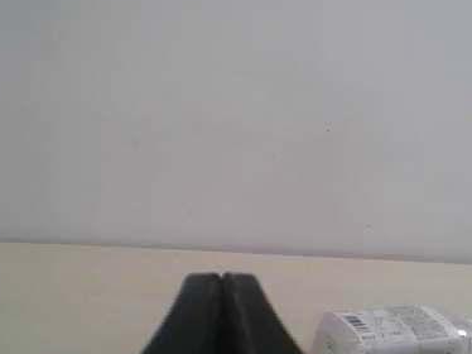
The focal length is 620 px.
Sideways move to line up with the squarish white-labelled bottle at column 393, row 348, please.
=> right: 14.0 centimeters
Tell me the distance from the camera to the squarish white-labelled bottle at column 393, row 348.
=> 50.9 centimeters
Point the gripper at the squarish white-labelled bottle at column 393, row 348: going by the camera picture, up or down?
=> down
